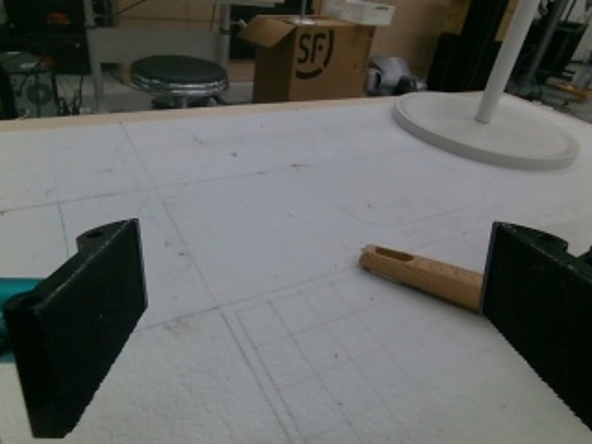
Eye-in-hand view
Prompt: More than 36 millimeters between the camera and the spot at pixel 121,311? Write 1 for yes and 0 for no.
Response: 1

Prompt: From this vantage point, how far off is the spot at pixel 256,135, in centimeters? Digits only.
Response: 39.2

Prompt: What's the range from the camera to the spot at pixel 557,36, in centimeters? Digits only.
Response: 317.7

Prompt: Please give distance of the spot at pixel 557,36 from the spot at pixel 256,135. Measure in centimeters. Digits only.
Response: 370.9

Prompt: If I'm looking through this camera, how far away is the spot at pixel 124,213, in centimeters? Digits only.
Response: 25.5

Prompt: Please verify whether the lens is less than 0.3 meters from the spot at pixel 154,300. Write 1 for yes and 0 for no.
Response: 1

